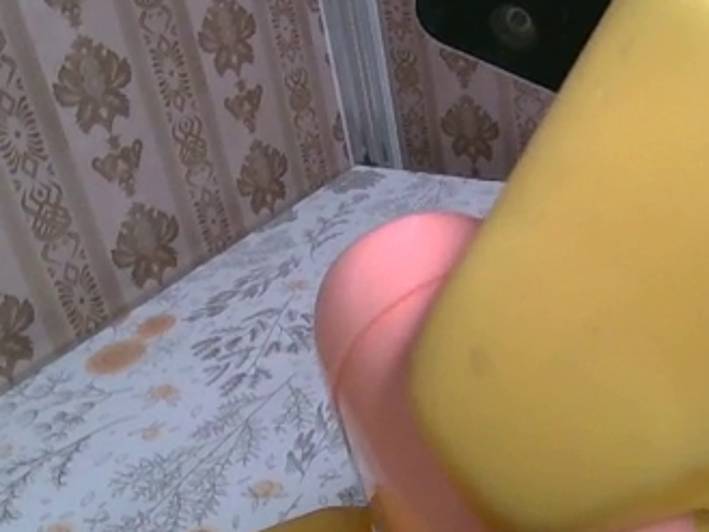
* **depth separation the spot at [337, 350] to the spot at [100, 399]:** 0.504 m
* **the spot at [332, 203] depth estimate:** 0.795 m
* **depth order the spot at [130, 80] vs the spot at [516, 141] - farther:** the spot at [516, 141]
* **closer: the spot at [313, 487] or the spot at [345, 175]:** the spot at [313, 487]
